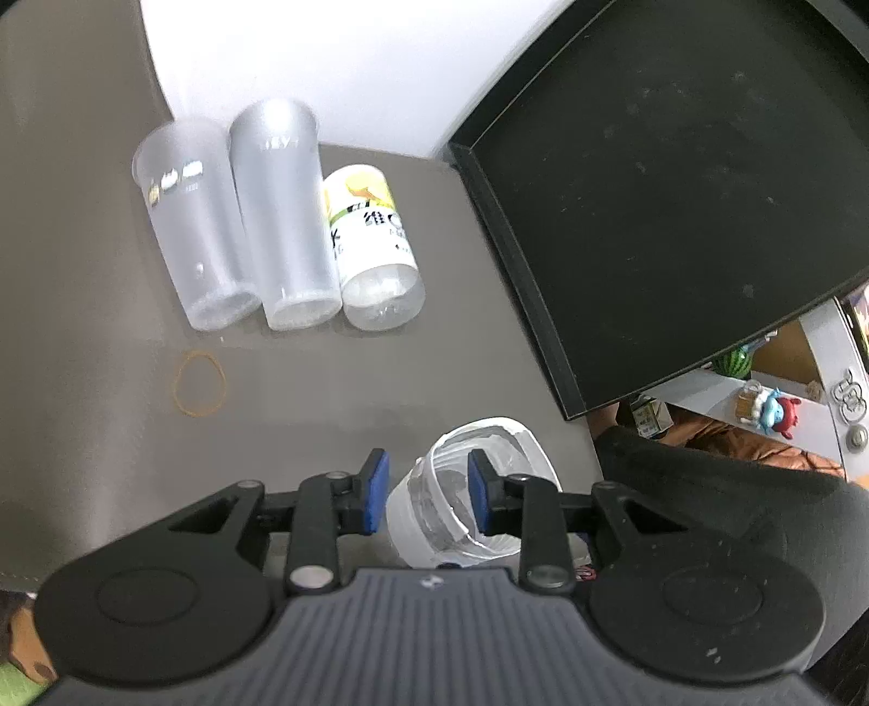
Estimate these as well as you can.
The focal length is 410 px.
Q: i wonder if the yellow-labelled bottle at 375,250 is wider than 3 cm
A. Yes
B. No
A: A. Yes
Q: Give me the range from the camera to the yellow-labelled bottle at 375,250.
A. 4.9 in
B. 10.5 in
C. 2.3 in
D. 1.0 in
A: B. 10.5 in
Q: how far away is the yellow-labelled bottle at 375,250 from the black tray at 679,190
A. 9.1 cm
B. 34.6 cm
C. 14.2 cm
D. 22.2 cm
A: D. 22.2 cm
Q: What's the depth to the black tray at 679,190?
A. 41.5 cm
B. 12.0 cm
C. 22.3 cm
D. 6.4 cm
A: C. 22.3 cm
